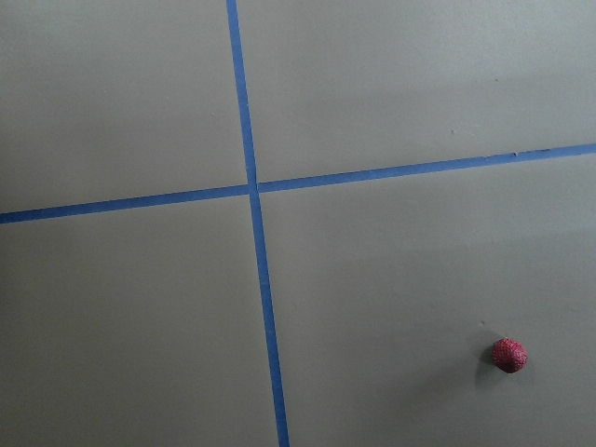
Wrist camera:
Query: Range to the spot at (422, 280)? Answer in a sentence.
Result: The depth is 0.42m.
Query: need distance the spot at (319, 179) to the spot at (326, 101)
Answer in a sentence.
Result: The distance is about 0.08m.
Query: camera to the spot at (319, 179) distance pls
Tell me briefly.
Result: Roughly 0.43m from the viewpoint.
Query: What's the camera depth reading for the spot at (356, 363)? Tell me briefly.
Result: Depth: 0.42m.
